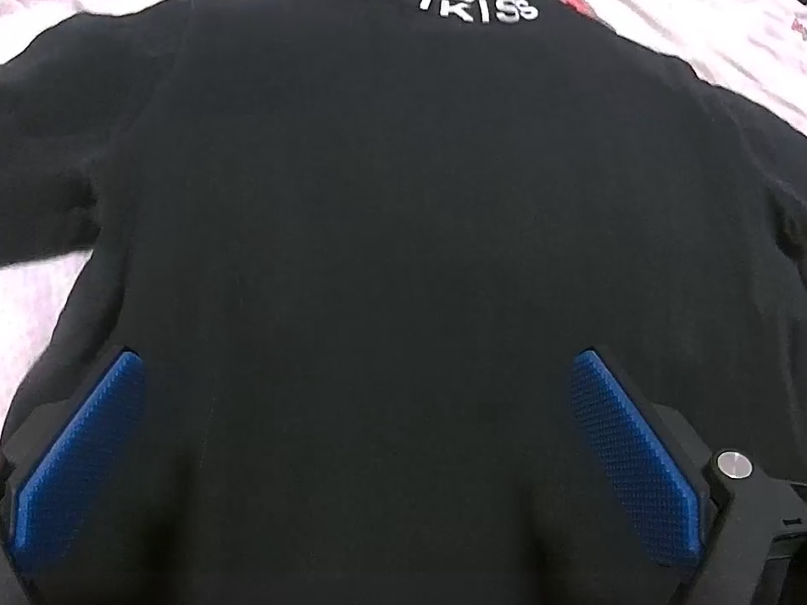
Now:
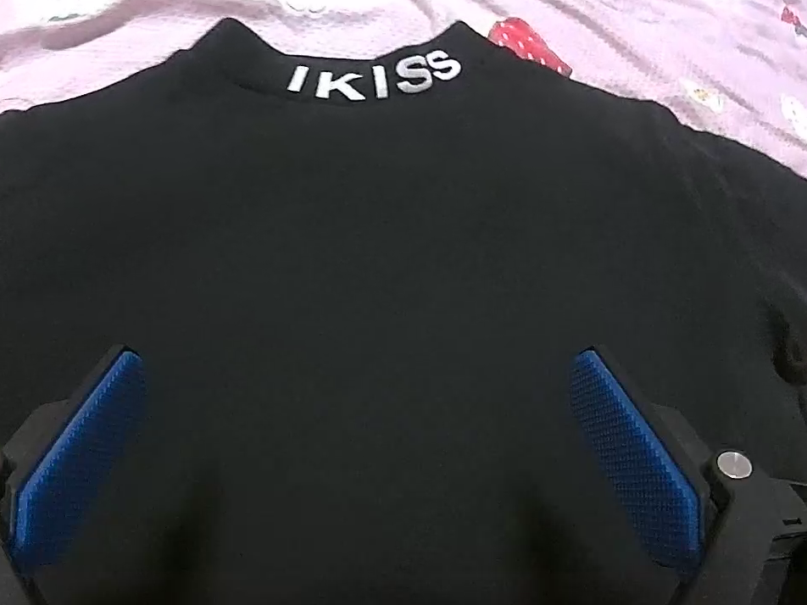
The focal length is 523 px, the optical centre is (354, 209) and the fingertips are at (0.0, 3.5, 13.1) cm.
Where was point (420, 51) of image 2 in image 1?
out of view
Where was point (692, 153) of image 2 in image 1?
[708, 93]
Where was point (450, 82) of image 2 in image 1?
[531, 21]
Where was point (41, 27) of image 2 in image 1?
out of view
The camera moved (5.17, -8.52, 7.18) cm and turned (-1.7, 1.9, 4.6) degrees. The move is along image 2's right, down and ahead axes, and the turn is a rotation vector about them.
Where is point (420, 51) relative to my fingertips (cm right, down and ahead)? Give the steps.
Same point in image 1: out of view, so can't triangulate
Depth by eye: about 26.5 cm
Right of the camera: about 3.5 cm
Down from the camera: about -8.3 cm
From the fingertips = (right, down, depth) - fingertips = (3.5, -8.3, 26.5) - (0.0, 3.5, 13.1) = (3.5, -11.8, 13.4) cm
Would closing now pinch that exact spot? no
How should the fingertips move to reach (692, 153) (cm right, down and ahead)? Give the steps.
Same point in image 1: (708, 93)
Lens distortion: too large to triangulate
Depth by eye: about 24.8 cm
Right of the camera: about 19.0 cm
Down from the camera: about -3.1 cm
From the fingertips = (right, down, depth) - fingertips = (19.0, -3.1, 24.8) - (0.0, 3.5, 13.1) = (19.0, -6.6, 11.7) cm
Would closing now pinch that exact spot? no
